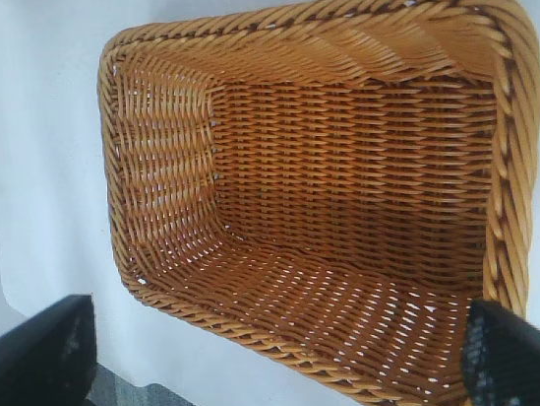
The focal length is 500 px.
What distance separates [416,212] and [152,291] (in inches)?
7.46

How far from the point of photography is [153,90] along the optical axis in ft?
1.194

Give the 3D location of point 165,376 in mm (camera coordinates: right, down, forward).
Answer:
(-110, 184, 534)

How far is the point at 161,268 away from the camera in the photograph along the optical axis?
380 mm

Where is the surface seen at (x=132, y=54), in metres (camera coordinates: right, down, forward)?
(-0.090, -0.097, 0.332)

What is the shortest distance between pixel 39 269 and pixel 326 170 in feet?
1.683

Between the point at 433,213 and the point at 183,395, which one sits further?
the point at 183,395

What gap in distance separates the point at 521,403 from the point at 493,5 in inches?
5.44

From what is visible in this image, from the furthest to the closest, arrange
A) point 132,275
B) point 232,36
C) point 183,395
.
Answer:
1. point 183,395
2. point 132,275
3. point 232,36

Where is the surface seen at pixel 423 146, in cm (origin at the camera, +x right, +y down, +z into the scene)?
(8.8, -3.2, 28.4)

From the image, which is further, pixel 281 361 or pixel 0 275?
pixel 0 275

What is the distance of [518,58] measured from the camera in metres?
0.172

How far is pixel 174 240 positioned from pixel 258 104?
0.125 metres

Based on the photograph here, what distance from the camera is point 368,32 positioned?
22.2 cm

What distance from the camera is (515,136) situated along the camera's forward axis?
0.176 m

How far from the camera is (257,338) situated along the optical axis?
0.963 ft

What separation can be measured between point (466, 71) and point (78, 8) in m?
0.407

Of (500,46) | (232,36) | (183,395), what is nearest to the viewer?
(500,46)

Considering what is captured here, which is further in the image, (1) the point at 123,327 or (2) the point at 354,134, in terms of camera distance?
(1) the point at 123,327

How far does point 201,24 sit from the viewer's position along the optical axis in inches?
10.94

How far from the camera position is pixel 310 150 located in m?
0.337

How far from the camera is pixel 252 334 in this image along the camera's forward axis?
298mm

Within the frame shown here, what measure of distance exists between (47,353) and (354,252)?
0.252 metres
